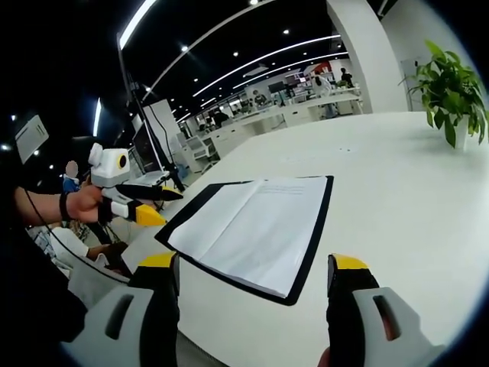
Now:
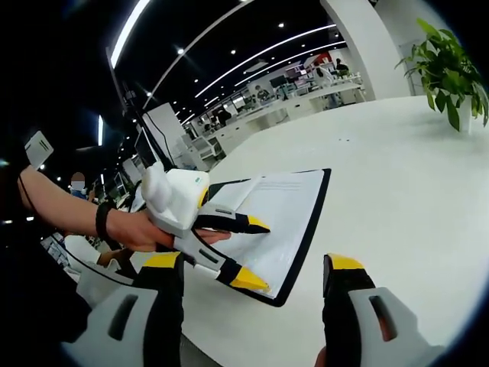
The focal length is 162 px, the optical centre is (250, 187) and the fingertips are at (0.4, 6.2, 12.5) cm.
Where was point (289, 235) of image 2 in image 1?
[296, 236]
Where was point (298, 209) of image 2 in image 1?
[303, 213]
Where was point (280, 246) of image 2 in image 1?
[287, 247]
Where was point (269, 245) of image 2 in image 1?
[275, 245]
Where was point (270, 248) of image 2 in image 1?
[277, 248]
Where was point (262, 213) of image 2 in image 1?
[267, 215]
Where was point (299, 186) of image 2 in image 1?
[303, 190]
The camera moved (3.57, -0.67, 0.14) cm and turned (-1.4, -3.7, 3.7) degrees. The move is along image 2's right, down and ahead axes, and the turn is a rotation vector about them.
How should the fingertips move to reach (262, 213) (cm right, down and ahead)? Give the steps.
In image 1: (267, 215)
Lens distortion: small
With the camera's turn undone = (267, 215) rotated by (1.4, 3.7, -3.7) degrees = (279, 210)
Disparity in x = 279 - 262 = 17 px
Pixels from centre = 279 - 250 = 29 px
Depth = (focal length * move right - pixels from centre * move ahead) / disparity = (162 * 3.57 - 29 * 0.14) / 17 = (578.34 - 4.06) / 17 = 574.28 / 17 = 33.8 cm
Right of the camera: about 2.5 cm
Down from the camera: about 5.6 cm
From the fingertips = (right, down, depth) - fingertips = (2.5, 5.6, 33.8) - (0.4, 6.2, 12.5) = (2.1, -0.6, 21.3) cm
Would the fingertips close on that exact spot? no
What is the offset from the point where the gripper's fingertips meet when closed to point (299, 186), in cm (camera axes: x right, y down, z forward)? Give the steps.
In image 1: (303, 190)
Lens distortion: small
With the camera's turn undone = (303, 190) rotated by (1.4, 3.7, -3.7) degrees = (315, 182)
Disparity in x = 315 - 299 = 16 px
Pixels from centre = 315 - 250 = 65 px
Depth = (focal length * move right - pixels from centre * move ahead) / disparity = (162 * 3.57 - 65 * 0.14) / 16 = (578.34 - 9.1) / 16 = 569.24 / 16 = 35.6 cm
Right of the camera: about 11.1 cm
Down from the camera: about -0.2 cm
From the fingertips = (right, down, depth) - fingertips = (11.1, -0.2, 35.6) - (0.4, 6.2, 12.5) = (10.7, -6.4, 23.1) cm
Would the fingertips close on that exact spot? no
